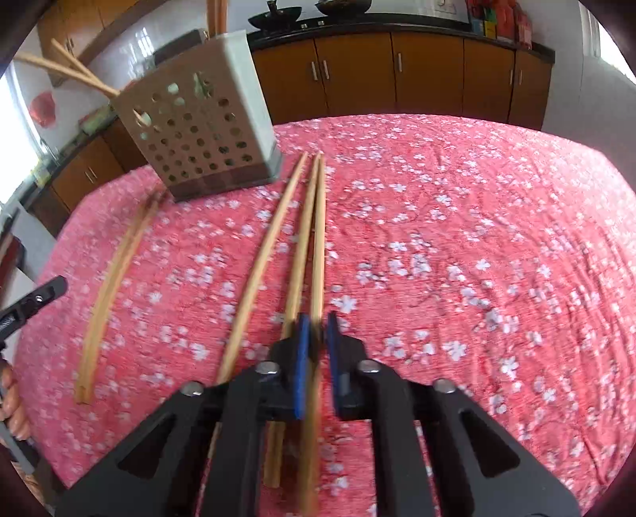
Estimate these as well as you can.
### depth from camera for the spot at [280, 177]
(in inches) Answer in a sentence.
Seen from the camera, the spot at [280, 177] lies at a depth of 8.7 in.

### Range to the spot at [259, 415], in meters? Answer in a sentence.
The range from the camera to the spot at [259, 415] is 0.056 m.

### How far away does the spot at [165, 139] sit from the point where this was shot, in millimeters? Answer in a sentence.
Seen from the camera, the spot at [165, 139] lies at a depth of 172 mm.

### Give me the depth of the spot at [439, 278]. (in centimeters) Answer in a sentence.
From the viewpoint of this photo, the spot at [439, 278] is 13.3 cm away.

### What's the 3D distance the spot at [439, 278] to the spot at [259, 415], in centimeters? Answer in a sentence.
The 3D distance between the spot at [439, 278] and the spot at [259, 415] comes to 12.1 cm.

